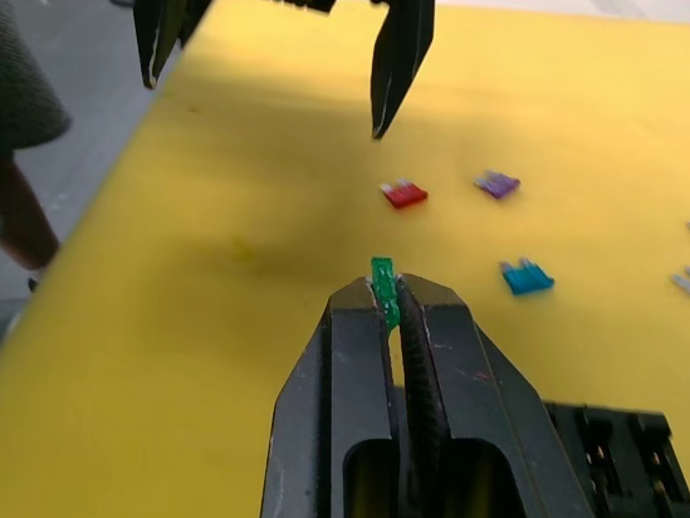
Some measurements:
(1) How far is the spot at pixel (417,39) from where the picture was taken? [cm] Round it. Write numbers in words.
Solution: Seventeen centimetres.
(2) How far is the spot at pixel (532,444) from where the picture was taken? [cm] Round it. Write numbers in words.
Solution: Six centimetres.
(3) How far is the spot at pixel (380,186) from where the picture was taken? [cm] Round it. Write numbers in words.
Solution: Twenty-four centimetres.
